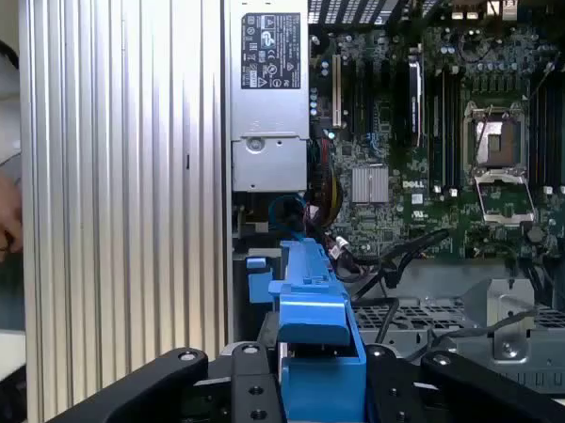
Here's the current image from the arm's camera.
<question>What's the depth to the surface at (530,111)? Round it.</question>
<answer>46 centimeters</answer>
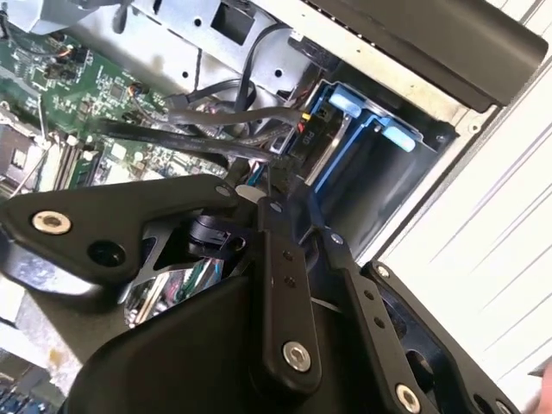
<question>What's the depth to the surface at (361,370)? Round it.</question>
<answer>7 centimeters</answer>
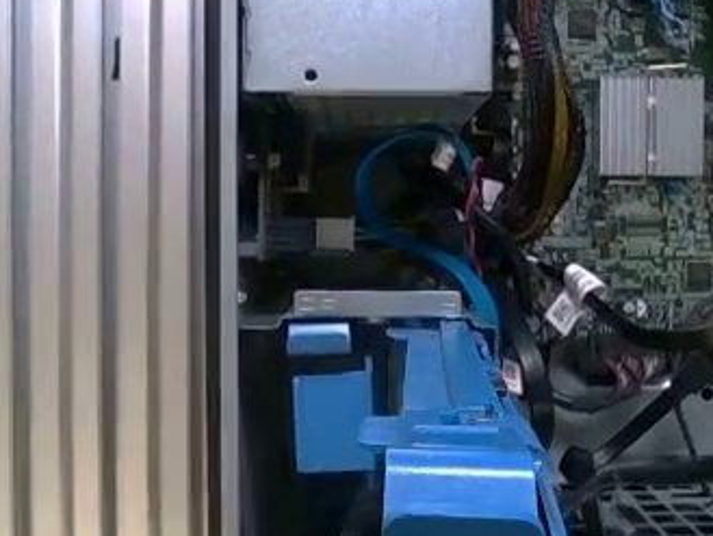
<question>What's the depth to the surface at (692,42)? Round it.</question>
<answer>35 centimeters</answer>
